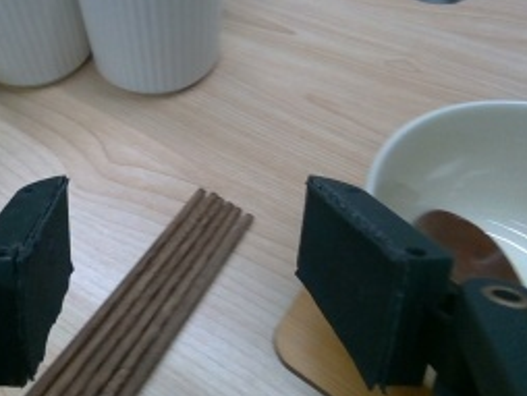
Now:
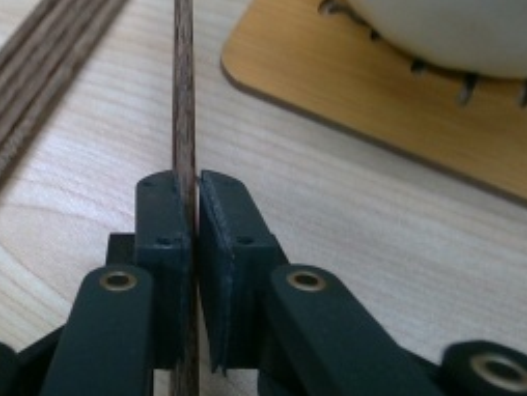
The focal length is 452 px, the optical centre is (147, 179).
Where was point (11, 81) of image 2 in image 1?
[114, 329]
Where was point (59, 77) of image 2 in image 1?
[150, 333]
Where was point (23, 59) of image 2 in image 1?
[125, 310]
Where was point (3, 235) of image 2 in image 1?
out of view
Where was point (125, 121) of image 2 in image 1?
[196, 380]
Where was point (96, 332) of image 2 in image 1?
on the gripper
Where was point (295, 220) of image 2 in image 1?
out of view
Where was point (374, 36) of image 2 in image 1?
hidden
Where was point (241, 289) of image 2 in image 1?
on the gripper
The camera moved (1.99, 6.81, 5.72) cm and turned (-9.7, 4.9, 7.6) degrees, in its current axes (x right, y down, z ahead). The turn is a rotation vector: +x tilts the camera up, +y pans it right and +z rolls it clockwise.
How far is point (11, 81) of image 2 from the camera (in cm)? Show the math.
Match in image 1: (114, 329)
Lens distortion: small
With the camera's turn undone = (114, 329) rotated by (9.7, -4.9, -7.6) degrees = (92, 254)
Shift in y = 254 - 81 = 173 px
Pixels from centre = 254 - 179 = 75 px
Depth = (focal length × move down - pixels from centre × move ahead) / shift = (452 × 6.81 - 75 × 5.72) / 173 = (3078.12 - 429) / 173 = 2649.12 / 173 = 15.3 cm
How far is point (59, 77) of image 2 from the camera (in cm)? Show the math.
Match in image 1: (150, 333)
Lens distortion: small
With the camera's turn undone = (150, 333) rotated by (9.7, -4.9, -7.6) degrees = (127, 253)
Shift in y = 253 - 77 = 176 px
Pixels from centre = 253 - 179 = 74 px
Depth = (focal length × move down - pixels from centre × move ahead) / shift = (452 × 6.81 - 74 × 5.72) / 176 = (3078.12 - 423.28) / 176 = 2654.84 / 176 = 15.1 cm
